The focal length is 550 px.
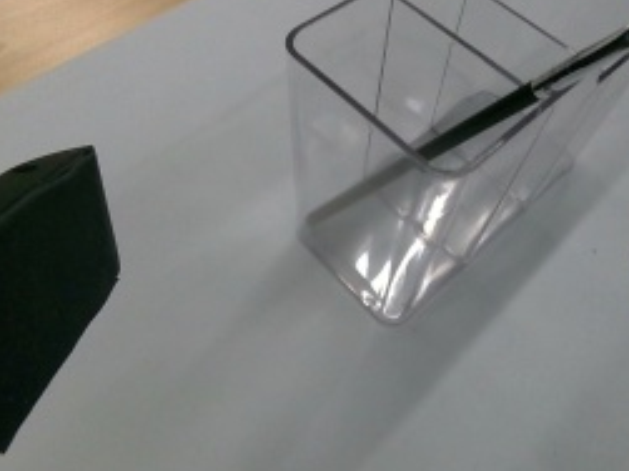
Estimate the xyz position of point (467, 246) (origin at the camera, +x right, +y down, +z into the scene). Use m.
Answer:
(0.056, 0.004, 0.195)

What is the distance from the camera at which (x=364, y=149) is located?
5.43 inches

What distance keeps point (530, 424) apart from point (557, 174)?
0.106 metres

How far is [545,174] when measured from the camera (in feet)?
0.667

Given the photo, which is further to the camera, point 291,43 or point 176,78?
point 176,78

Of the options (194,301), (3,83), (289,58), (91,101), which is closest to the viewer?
(289,58)

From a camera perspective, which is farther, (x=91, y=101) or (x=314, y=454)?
(x=91, y=101)

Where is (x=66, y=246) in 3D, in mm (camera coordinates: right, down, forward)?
(-35, 2, 79)

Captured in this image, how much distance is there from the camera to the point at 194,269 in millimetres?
222

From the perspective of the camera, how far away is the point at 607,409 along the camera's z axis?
19.4cm

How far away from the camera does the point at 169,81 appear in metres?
0.273

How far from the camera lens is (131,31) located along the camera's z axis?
29.0cm

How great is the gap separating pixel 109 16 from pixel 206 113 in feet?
0.389

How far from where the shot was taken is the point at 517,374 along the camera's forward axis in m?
0.200

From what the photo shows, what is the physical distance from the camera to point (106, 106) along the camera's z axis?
10.41 inches

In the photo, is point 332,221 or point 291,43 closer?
point 291,43

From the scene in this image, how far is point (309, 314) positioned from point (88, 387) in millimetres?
83

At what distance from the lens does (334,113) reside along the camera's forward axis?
0.140 metres

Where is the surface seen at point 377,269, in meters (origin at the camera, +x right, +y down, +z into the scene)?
(0.021, 0.011, 0.181)

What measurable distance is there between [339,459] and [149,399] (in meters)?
0.070

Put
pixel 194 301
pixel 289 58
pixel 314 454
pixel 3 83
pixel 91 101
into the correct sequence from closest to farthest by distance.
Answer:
pixel 289 58
pixel 314 454
pixel 194 301
pixel 91 101
pixel 3 83

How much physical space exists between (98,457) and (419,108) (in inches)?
6.35

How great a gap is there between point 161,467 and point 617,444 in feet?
0.519
